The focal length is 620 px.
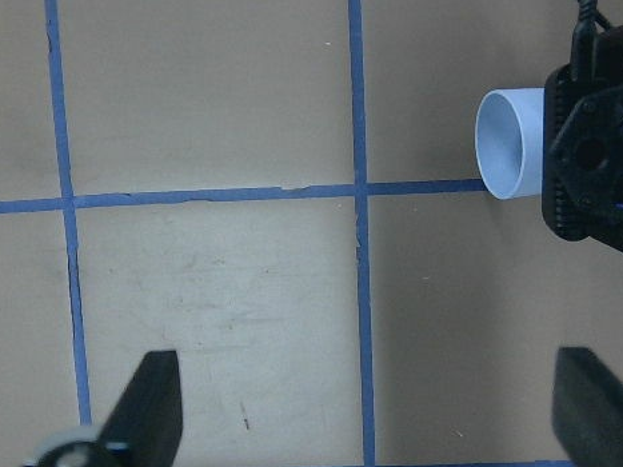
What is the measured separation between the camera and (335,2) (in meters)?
0.48

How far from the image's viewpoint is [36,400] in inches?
21.33

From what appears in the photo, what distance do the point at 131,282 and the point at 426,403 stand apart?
26.4cm

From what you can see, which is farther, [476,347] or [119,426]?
[476,347]

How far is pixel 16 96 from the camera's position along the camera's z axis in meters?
0.50

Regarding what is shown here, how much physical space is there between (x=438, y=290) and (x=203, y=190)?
0.21m

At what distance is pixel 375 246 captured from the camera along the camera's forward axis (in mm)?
505

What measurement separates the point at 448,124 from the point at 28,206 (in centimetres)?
34.8

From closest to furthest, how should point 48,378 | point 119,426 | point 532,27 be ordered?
point 119,426 → point 532,27 → point 48,378

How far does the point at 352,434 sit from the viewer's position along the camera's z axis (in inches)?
20.87

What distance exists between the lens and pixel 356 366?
521 millimetres

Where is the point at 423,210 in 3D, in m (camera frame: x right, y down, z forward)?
(0.090, -0.019, 0.498)

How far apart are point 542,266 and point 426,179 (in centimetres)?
11.7

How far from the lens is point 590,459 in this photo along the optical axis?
4.93 inches

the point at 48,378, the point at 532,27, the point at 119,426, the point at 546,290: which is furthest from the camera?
the point at 48,378

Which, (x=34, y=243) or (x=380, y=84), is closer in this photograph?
(x=380, y=84)

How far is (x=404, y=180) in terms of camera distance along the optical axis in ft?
1.63

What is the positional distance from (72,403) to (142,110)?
256 mm

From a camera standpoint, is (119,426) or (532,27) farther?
(532,27)

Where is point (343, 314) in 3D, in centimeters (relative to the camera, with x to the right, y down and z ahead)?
(2.6, 6.6, 51.5)

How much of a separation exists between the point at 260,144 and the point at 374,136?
91mm

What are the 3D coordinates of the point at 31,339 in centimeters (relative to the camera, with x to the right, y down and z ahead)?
(-23.6, 8.9, 53.4)

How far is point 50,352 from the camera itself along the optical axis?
53.5 cm
